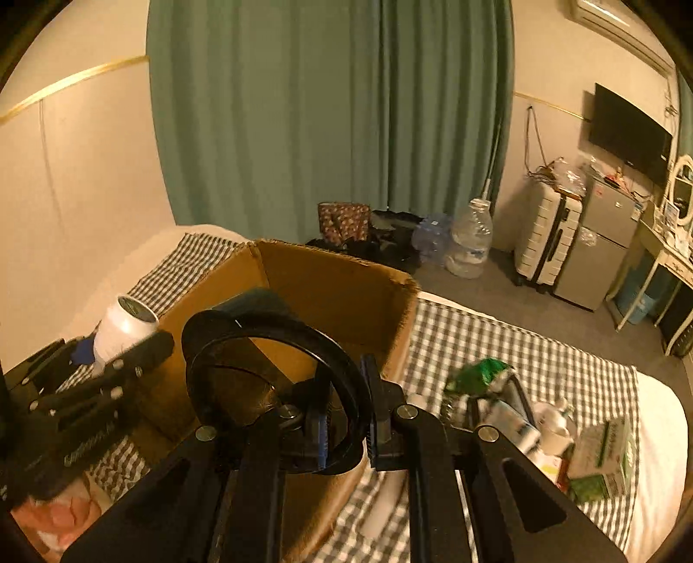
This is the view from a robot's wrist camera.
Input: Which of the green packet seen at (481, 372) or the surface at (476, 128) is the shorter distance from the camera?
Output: The green packet seen at (481, 372)
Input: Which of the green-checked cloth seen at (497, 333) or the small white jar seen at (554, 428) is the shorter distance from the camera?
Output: The small white jar
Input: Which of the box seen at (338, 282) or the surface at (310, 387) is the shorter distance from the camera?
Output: The surface at (310, 387)
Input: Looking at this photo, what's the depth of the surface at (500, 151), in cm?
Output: 138.5cm
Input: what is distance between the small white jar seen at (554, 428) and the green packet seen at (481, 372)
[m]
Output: 0.128m
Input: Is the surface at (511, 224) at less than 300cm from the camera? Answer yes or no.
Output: Yes
